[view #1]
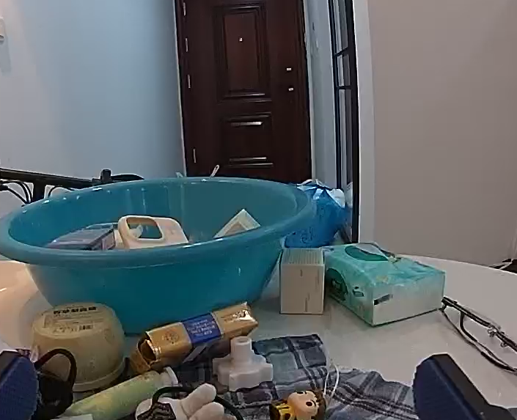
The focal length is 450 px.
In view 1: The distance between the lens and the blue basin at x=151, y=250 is 1.0ft.
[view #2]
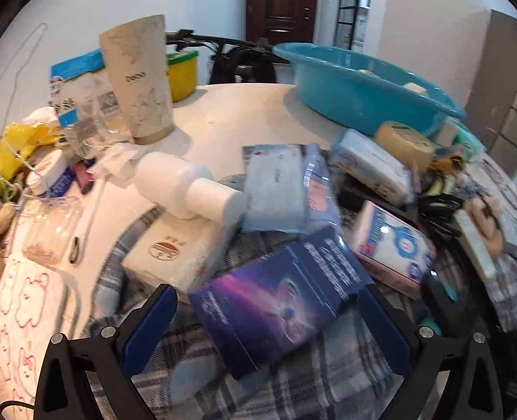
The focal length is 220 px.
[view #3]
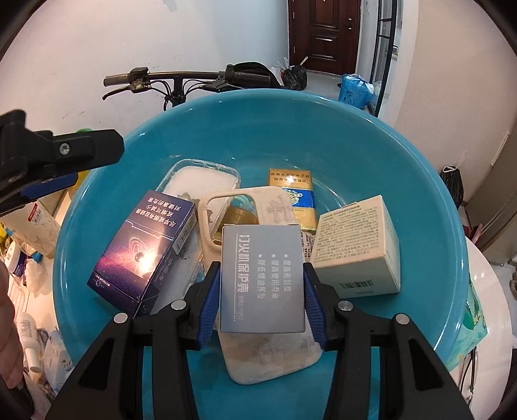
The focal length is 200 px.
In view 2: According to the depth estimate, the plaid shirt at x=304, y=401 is 0.3ft from the camera.
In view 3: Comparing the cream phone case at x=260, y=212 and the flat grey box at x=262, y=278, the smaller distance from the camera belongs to the flat grey box.
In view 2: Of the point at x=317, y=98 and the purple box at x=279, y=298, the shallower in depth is the purple box at x=279, y=298.
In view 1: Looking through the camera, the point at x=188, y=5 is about 12.8ft away.
